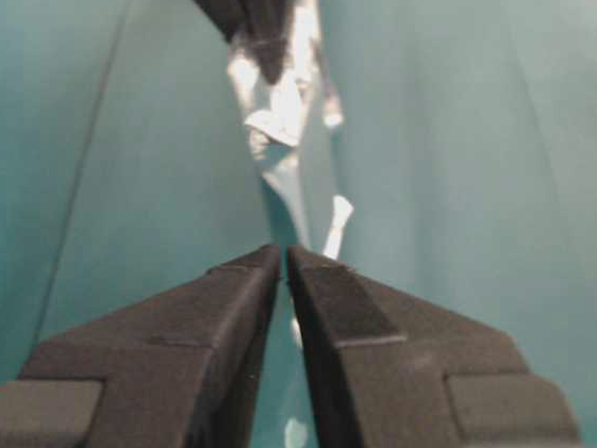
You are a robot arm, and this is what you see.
Query: For this image, determine the depth of point (x=156, y=122). (in millimeters) Just the number.
Result: 478
Query: Checking: how far is point (x=567, y=251) from my camera right now, in millimeters? Just the number.
Result: 420
Query: Next, the distance between point (x=206, y=130) and point (x=523, y=116). (in millimeters) Just the number.
Result: 229
Query: Tell me the distance from the camera to point (x=523, y=116). (in millimeters) Just the number.
Result: 492
